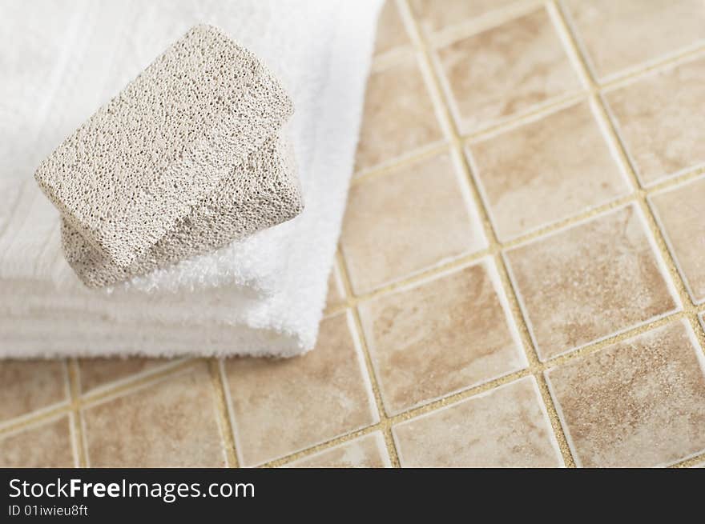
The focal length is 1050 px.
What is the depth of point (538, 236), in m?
0.410
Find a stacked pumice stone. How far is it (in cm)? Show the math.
Position in the image: (174, 162)
Edges: (66, 251), (277, 81)
Size in the image = √((277 - 66)² + (251 - 81)²) = 271 px
Actual size ≈ 8.9 cm
Depth = focal length · actual size / size in the image = 1050 · 8.9 / 271 = 34.5 cm
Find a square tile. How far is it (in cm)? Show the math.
Position in the image: (590, 281)
Edges: (523, 306), (656, 257)
Size in the image = √((656 - 523)² + (306 - 257)²) = 142 px
Actual size ≈ 5.5 cm
Depth = focal length · actual size / size in the image = 1050 · 5.5 / 142 = 40.7 cm
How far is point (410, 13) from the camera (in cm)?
45.3
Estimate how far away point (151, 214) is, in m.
0.339
